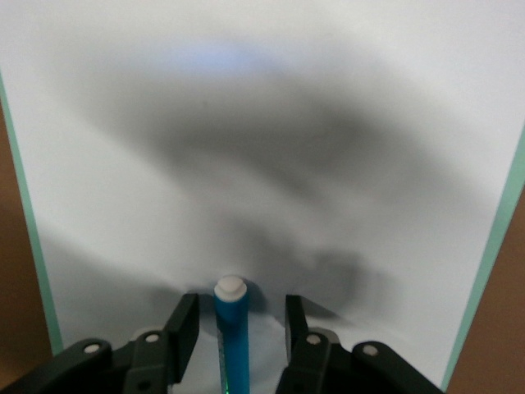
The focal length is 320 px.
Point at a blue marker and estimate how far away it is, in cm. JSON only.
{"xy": [230, 291], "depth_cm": 14.7}
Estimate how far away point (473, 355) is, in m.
0.161
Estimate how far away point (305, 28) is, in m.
0.117
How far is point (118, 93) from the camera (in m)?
0.131
